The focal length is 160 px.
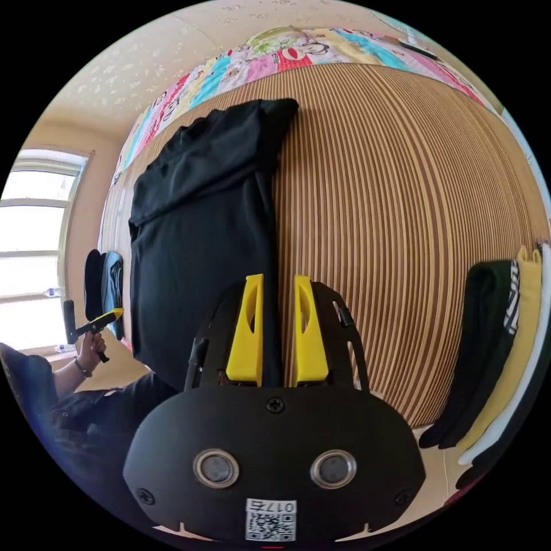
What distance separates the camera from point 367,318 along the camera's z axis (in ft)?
0.582

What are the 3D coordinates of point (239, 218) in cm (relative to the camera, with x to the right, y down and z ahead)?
(-5.3, -9.6, 23.4)

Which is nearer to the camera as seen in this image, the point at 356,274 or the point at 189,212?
the point at 356,274

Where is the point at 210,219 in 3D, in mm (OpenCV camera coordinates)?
(-111, -109, 258)

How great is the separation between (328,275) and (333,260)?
20 mm

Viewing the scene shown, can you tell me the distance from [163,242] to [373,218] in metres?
0.403

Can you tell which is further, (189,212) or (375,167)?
(189,212)

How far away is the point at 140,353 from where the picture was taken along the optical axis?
1.242 ft

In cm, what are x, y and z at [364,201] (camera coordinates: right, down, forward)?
(11.9, -10.4, 17.5)

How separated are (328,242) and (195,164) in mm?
327

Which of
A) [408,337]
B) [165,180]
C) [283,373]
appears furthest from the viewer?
[165,180]

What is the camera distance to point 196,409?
4.0 cm

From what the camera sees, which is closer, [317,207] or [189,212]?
[317,207]

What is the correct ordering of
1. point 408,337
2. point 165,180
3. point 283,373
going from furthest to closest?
1. point 165,180
2. point 283,373
3. point 408,337

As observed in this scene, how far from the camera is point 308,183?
0.201 m

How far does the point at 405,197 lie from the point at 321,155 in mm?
136

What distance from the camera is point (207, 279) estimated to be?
0.259m

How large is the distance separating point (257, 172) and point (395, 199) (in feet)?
0.661

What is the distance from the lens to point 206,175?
0.258m

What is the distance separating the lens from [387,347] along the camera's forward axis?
0.167 m

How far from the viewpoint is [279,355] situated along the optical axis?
217mm

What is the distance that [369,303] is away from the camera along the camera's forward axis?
0.579 feet

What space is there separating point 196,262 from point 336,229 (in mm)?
237
